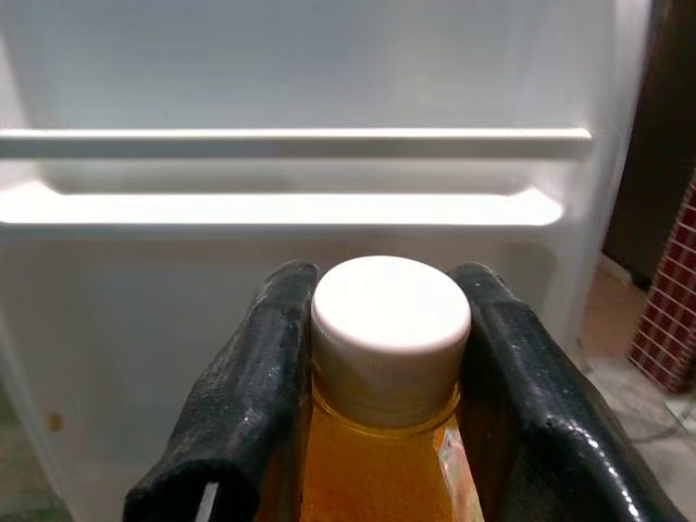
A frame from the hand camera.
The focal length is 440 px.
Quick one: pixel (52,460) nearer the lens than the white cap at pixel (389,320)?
No
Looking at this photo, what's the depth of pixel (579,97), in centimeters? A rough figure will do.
About 24 centimeters.
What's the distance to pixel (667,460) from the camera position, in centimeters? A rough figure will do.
Approximately 108 centimeters.
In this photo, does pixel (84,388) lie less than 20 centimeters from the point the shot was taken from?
No
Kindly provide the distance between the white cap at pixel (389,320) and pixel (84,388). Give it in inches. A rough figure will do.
Just about 15 inches.
